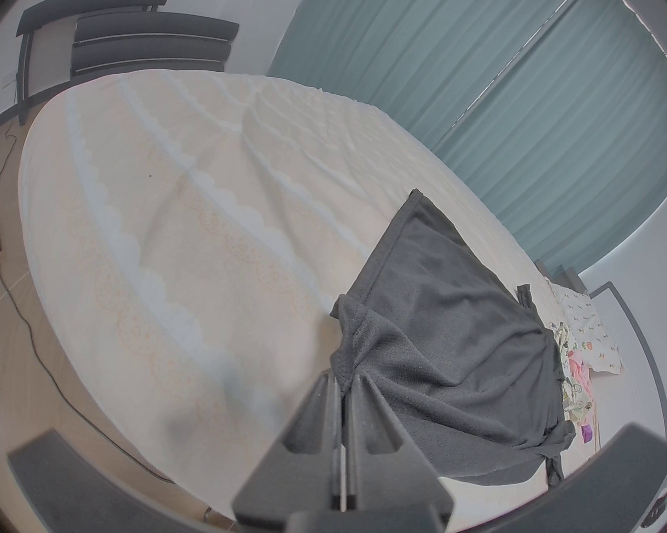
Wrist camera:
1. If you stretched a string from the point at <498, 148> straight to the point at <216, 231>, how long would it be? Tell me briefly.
A string stretched from the point at <498, 148> to the point at <216, 231> would measure 69.5 inches.
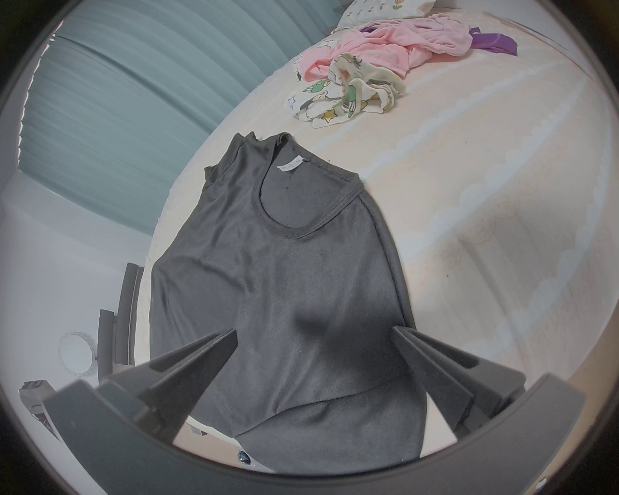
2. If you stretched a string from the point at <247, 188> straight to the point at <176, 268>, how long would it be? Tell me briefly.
A string stretched from the point at <247, 188> to the point at <176, 268> would measure 9.7 inches.
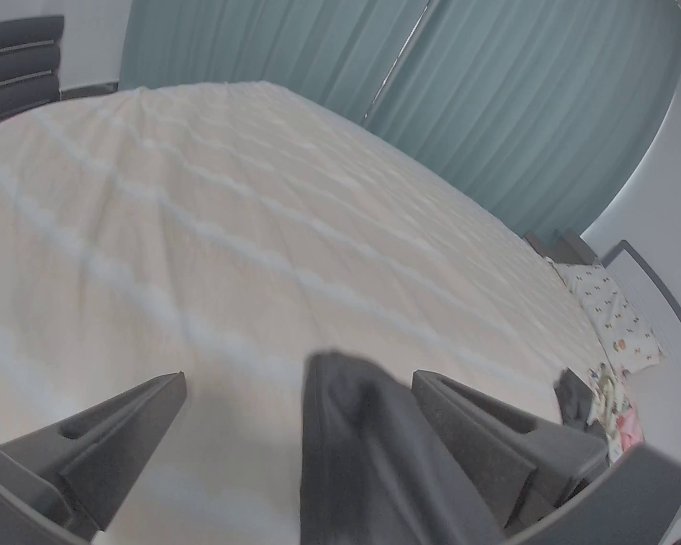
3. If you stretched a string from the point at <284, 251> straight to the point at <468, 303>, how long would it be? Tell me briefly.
A string stretched from the point at <284, 251> to the point at <468, 303> would measure 9.7 inches.
